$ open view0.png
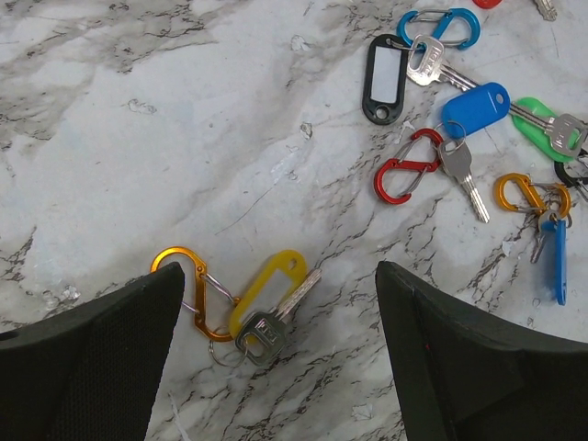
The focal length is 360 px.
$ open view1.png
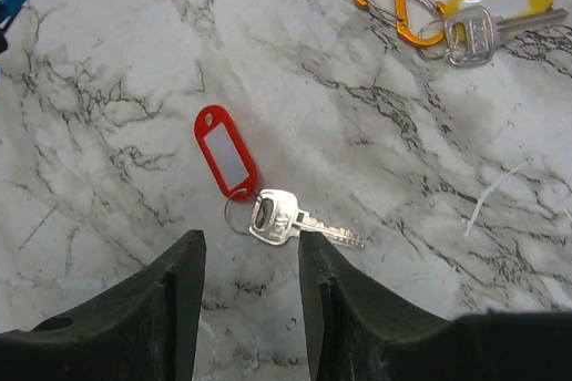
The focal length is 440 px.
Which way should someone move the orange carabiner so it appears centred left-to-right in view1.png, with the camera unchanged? left
